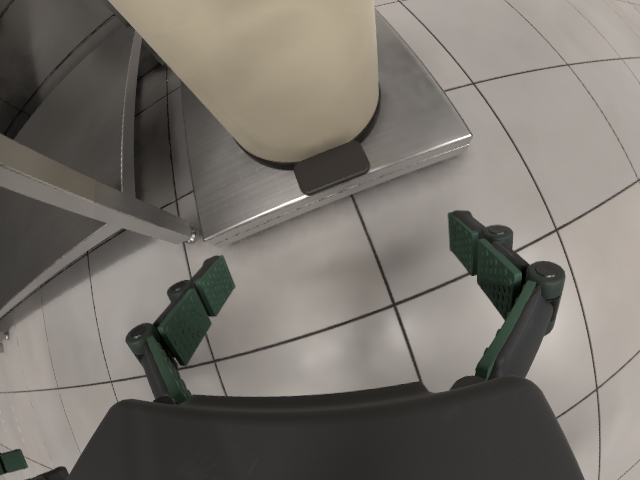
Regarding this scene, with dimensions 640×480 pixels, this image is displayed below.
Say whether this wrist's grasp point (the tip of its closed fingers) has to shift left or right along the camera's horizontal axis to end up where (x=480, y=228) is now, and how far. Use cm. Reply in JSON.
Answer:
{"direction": "right", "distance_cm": 6.9}

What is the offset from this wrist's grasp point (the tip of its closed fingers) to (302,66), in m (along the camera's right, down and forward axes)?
(-0.024, -0.158, 0.050)

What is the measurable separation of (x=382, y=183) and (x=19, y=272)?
2.537ft

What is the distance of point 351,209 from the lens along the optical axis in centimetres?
47.1

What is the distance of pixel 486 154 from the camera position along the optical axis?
0.443 metres

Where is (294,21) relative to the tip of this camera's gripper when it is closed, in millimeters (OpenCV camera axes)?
(-28, -170, 2)

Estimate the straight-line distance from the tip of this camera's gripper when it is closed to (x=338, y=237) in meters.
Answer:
0.298

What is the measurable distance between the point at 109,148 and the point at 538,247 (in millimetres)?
725

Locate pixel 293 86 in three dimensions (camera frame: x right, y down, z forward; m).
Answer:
(-0.024, -0.142, 0.241)

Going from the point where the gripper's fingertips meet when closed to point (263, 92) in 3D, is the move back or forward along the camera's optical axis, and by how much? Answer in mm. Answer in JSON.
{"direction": "forward", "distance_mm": 71}

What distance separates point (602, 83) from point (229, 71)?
34.31 inches

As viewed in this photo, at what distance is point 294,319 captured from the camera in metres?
0.455

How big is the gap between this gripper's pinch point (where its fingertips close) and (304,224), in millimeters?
315

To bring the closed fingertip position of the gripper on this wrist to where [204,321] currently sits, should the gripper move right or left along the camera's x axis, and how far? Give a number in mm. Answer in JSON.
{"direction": "left", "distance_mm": 70}

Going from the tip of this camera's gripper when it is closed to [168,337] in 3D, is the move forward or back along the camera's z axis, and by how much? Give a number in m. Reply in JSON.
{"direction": "back", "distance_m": 0.059}

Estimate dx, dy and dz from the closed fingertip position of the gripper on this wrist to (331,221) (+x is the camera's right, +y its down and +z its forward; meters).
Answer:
(0.010, -0.038, 0.304)

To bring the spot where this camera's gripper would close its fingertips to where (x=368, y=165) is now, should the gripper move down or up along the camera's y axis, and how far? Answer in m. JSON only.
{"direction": "up", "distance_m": 0.101}

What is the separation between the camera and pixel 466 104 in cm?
46.7

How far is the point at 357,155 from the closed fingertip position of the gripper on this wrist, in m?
0.221

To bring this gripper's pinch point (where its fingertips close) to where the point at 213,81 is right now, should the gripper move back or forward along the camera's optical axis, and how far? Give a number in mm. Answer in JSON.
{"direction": "forward", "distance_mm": 54}
